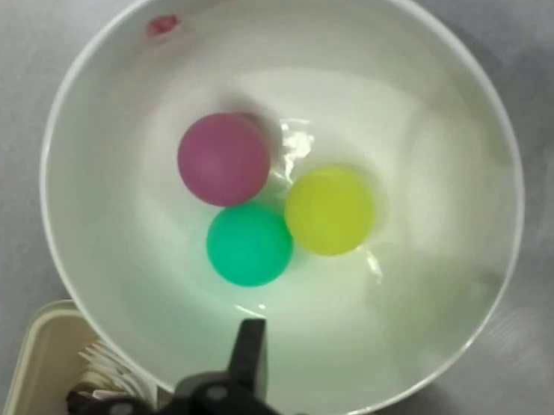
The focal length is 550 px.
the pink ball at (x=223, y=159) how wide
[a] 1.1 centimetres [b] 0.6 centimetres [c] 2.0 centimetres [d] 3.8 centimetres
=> d
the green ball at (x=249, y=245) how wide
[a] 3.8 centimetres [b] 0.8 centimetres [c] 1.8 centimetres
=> a
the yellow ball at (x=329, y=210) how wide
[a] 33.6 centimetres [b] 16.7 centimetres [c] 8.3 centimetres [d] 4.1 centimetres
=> d
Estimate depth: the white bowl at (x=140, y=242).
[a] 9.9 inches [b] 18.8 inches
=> a
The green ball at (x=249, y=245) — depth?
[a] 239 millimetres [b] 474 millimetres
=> a
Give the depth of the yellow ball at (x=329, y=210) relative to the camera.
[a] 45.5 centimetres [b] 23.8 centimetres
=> b
